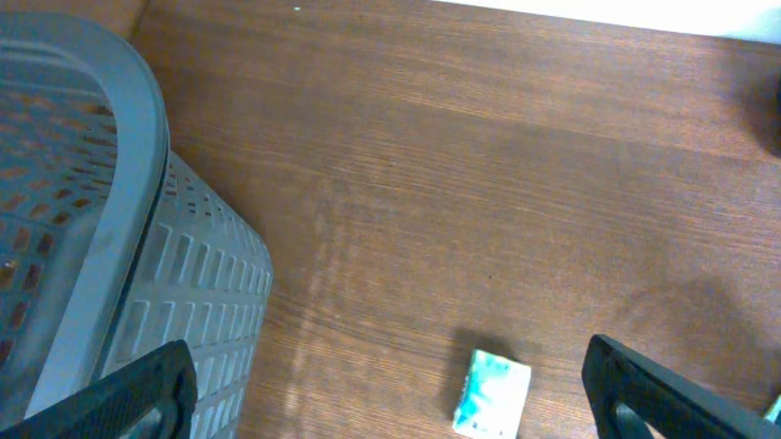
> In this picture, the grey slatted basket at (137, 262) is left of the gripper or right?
left
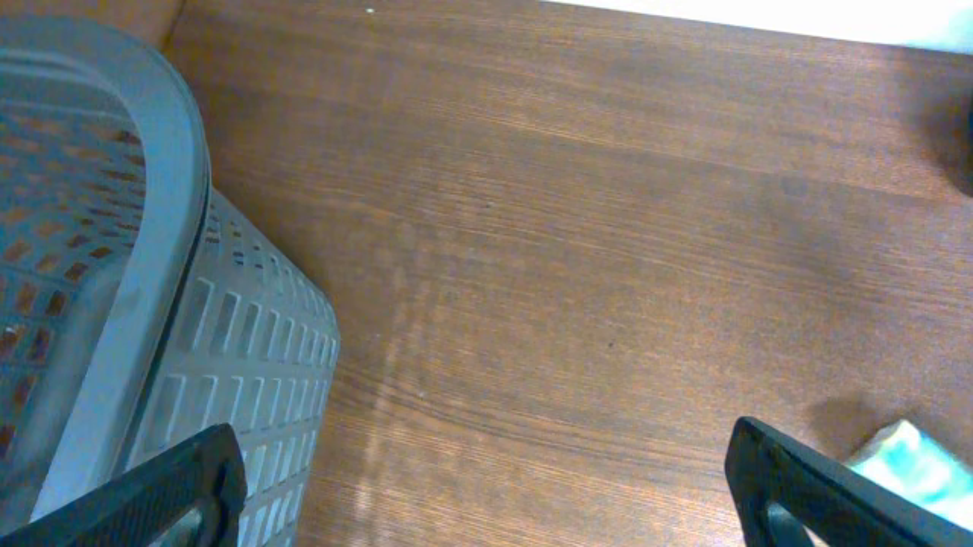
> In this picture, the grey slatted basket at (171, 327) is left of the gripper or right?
left
